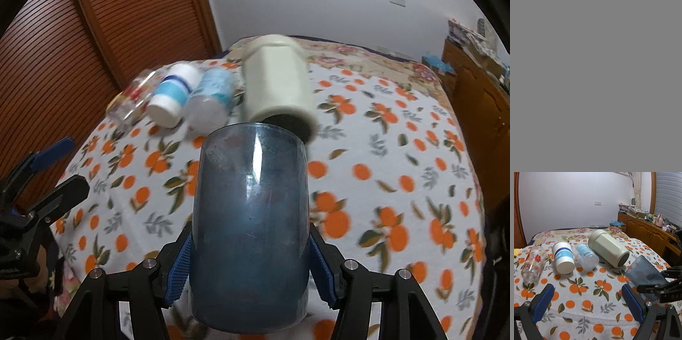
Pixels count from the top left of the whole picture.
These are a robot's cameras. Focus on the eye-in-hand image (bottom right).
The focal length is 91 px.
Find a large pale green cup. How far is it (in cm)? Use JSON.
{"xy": [608, 247], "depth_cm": 26.8}
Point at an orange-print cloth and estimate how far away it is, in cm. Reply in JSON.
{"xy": [583, 309], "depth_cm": 17.4}
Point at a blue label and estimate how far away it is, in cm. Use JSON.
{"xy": [582, 249], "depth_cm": 26.8}
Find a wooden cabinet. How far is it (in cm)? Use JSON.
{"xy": [648, 231], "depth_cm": 130.9}
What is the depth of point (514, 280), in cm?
21.1
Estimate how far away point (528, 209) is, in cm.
151.8
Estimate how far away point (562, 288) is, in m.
0.216
